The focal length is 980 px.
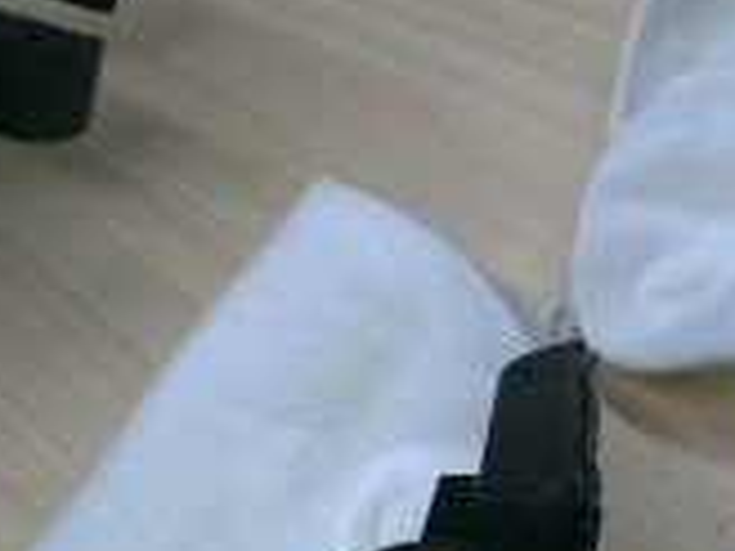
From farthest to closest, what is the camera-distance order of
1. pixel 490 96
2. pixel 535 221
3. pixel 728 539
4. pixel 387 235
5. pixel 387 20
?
pixel 387 20 > pixel 490 96 > pixel 535 221 > pixel 387 235 > pixel 728 539

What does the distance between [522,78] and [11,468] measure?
131 millimetres

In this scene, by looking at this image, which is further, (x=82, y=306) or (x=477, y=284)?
(x=82, y=306)

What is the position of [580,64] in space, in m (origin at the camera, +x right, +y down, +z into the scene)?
(0.048, -0.047, 0.217)

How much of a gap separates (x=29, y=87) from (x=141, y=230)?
0.140 feet

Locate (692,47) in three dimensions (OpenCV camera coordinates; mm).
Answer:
(63, -45, 186)

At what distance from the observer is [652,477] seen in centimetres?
15.5

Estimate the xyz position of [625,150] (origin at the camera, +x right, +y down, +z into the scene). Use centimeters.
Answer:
(4.7, -2.3, 17.5)

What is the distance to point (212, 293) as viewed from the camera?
0.698 ft

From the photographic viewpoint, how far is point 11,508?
197 millimetres

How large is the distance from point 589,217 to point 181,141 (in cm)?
11.0

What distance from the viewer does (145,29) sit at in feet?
0.91

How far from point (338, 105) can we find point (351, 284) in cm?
8.0

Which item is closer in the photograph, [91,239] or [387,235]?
[387,235]

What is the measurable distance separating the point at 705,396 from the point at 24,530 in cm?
12.6

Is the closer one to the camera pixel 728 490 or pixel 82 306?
pixel 728 490

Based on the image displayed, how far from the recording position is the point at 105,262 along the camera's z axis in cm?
22.9

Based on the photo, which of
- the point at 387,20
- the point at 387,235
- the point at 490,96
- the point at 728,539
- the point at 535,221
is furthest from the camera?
the point at 387,20

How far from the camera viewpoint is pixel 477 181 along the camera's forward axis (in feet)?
0.68

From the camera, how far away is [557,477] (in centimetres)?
7.4

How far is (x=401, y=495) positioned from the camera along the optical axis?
0.15 m

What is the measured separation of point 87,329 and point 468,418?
9.7cm

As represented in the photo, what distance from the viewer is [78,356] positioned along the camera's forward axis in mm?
215
